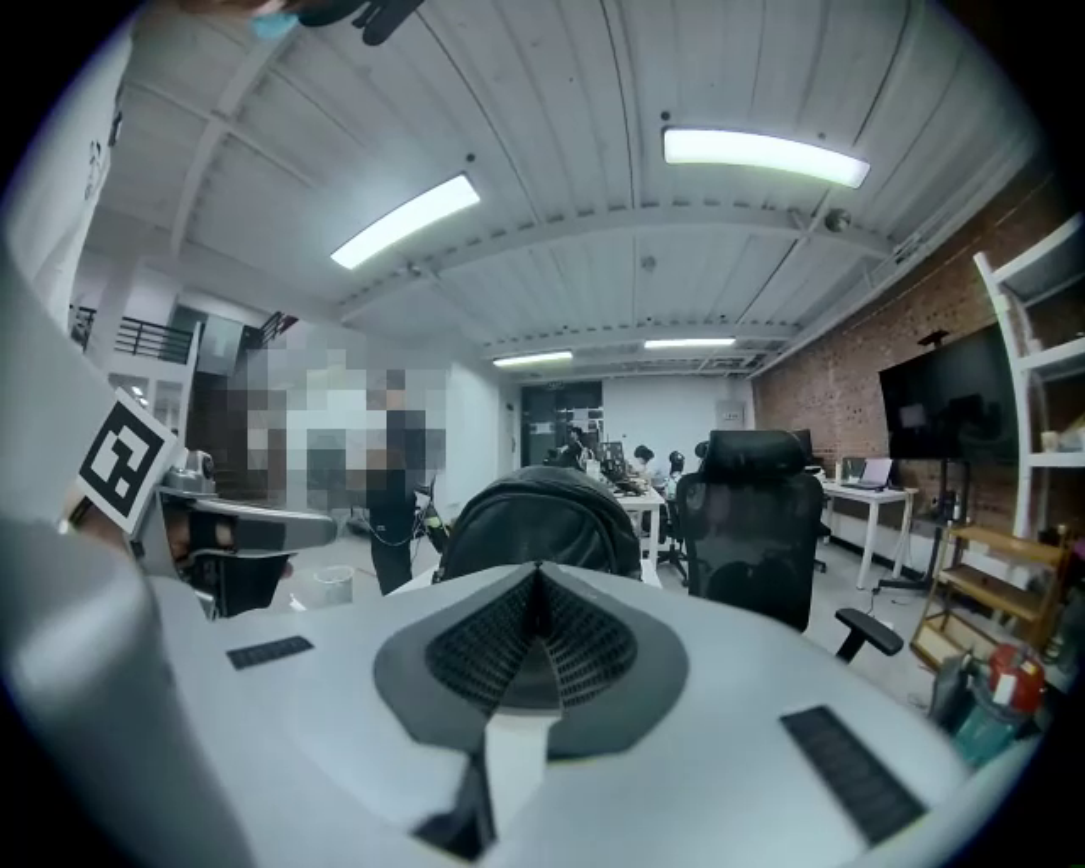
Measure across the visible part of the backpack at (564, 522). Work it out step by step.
Physical size ≈ 26.1 cm
Endpoints: (452, 524), (630, 521)
Size in the image = sqrt((630 - 452)^2 + (524 - 521)^2) = 178 px
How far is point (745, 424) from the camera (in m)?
3.870
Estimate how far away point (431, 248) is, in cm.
188.4
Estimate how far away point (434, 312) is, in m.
2.995
